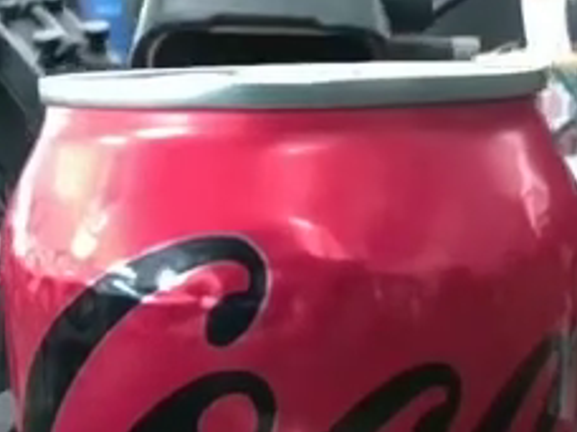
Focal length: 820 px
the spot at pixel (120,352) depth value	0.070m.
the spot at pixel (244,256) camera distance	0.067m.
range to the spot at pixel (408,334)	0.069m.
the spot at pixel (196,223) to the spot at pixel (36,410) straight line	0.027m.
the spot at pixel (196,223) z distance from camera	0.067m.
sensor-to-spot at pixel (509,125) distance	0.075m.
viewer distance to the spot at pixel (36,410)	0.077m.
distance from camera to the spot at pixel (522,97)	0.078m.
